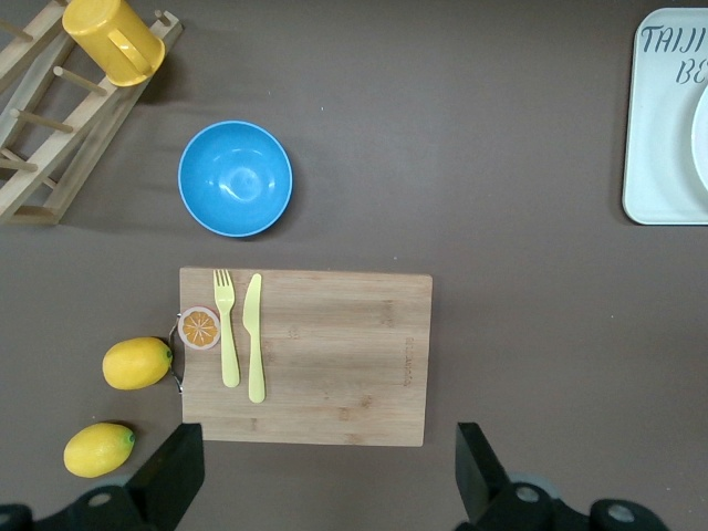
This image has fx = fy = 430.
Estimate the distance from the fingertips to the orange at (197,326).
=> 44.6 centimetres
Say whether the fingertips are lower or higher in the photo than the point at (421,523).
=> higher
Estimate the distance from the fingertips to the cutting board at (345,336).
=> 40.5 centimetres
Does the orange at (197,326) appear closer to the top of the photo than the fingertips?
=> yes
